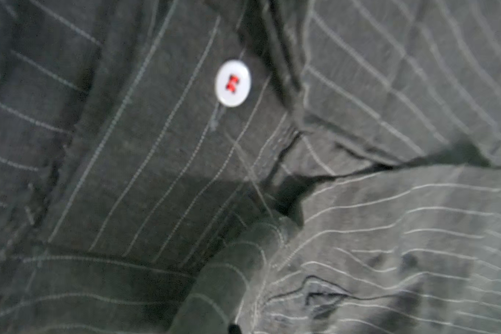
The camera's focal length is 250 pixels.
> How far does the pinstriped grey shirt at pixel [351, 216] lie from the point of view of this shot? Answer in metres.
Around 0.121 m.
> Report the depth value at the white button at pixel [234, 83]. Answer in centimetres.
That's 8.2 cm.
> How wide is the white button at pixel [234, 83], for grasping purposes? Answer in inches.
Somewhere near 0.5 in.
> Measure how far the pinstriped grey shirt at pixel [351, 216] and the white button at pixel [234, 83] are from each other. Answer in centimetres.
I'd say 8.5 cm.
